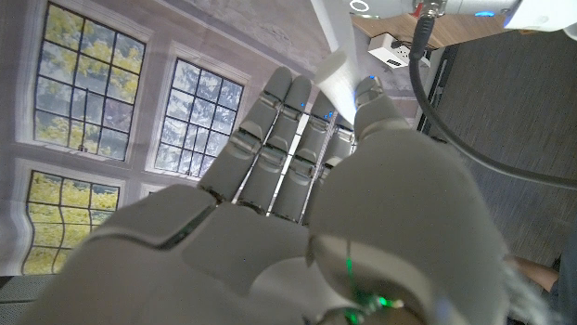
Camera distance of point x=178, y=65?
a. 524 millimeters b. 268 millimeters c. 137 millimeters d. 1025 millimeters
a
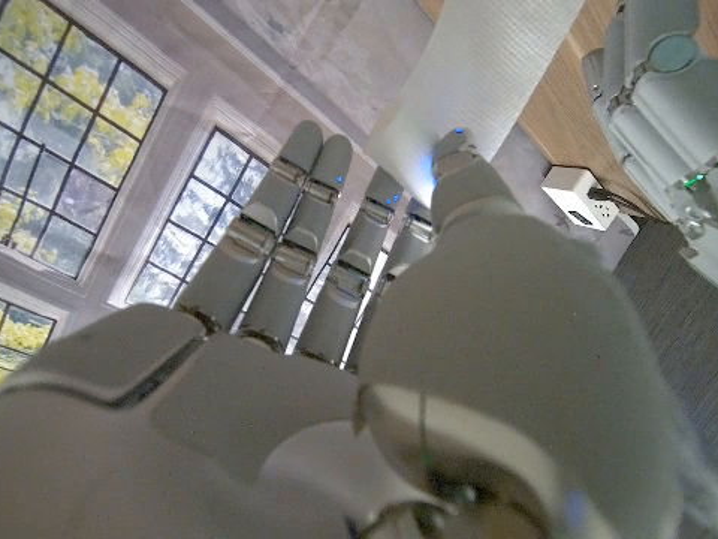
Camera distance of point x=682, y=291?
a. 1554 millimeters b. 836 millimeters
a
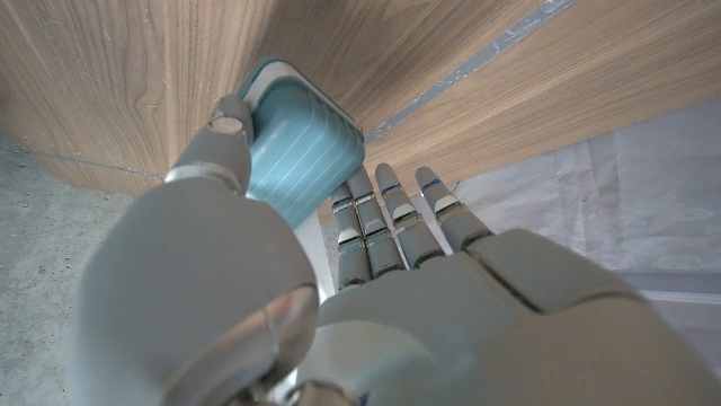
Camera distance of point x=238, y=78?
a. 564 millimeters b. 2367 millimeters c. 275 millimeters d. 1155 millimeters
c
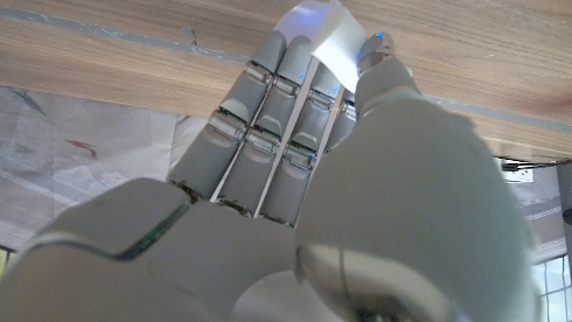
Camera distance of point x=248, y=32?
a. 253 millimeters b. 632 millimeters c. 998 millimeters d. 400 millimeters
a
